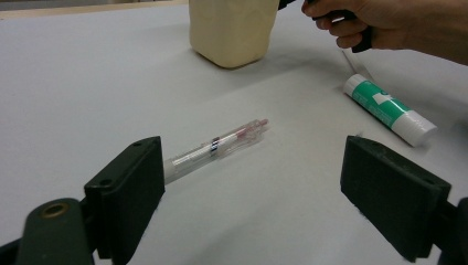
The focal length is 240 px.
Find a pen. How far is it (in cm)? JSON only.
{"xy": [221, 146], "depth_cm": 19.6}
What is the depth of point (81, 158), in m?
0.169
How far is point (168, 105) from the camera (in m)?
0.227
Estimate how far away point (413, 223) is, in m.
0.066
